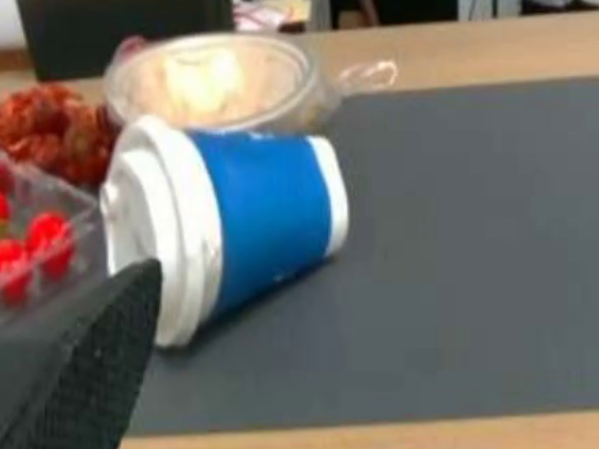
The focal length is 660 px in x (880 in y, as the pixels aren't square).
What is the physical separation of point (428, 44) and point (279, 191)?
44.3 centimetres

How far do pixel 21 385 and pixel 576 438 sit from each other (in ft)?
0.713

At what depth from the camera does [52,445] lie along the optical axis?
0.260 feet

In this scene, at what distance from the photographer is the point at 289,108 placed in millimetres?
394

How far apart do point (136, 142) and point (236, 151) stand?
0.155 ft

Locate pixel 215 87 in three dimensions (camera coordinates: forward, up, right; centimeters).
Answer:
(53.8, 8.1, -6.5)

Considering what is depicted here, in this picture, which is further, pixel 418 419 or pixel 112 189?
pixel 112 189

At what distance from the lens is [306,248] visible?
0.357 meters

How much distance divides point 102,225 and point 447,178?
22.1 centimetres

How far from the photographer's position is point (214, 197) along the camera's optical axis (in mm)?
313

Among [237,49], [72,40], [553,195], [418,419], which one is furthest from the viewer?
[72,40]

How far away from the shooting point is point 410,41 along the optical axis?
0.756 metres

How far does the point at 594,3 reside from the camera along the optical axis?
1.932 meters

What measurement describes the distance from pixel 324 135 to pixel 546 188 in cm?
19.2

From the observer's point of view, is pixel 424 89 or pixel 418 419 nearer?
pixel 418 419

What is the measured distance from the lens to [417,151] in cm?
48.5

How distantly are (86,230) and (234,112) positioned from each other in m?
0.157

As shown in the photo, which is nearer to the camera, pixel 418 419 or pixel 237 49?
pixel 418 419

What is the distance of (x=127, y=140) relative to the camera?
33.6 centimetres

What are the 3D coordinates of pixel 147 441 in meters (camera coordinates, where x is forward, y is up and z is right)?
(0.285, -0.069, -0.063)

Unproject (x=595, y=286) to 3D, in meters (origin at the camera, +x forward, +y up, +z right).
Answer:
(0.315, -0.023, 0.148)

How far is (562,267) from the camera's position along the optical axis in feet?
1.093

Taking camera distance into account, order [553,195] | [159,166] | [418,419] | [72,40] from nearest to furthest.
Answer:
[418,419] < [159,166] < [553,195] < [72,40]
